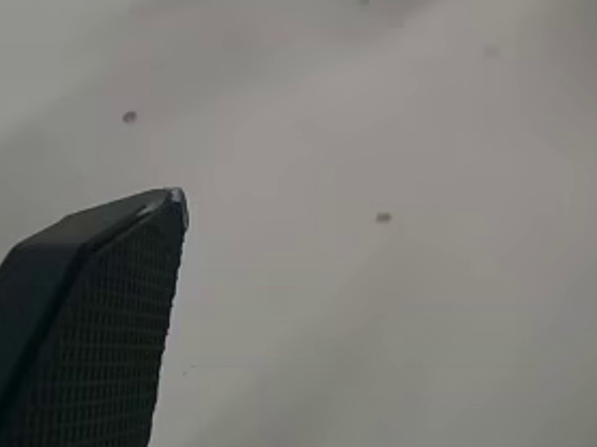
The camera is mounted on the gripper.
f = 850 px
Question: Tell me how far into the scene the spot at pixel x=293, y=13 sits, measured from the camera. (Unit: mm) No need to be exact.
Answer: 260

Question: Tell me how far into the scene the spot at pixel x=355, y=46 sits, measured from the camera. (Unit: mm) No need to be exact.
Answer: 244

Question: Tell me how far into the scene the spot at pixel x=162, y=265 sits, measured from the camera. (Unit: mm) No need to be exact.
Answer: 99

